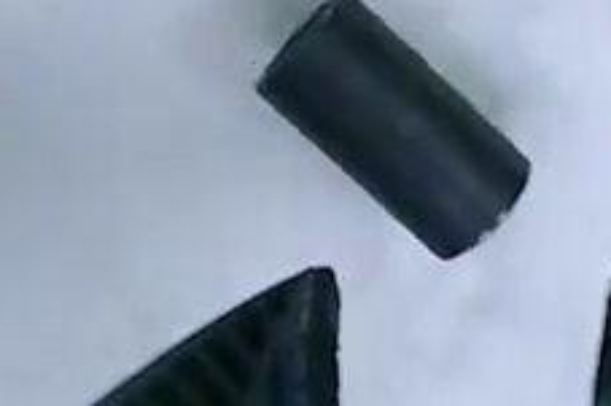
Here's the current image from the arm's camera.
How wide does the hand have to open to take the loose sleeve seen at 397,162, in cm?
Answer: 1.8 centimetres
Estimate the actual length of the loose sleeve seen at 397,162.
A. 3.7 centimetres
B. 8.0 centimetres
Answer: A
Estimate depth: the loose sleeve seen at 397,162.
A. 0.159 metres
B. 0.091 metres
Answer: A
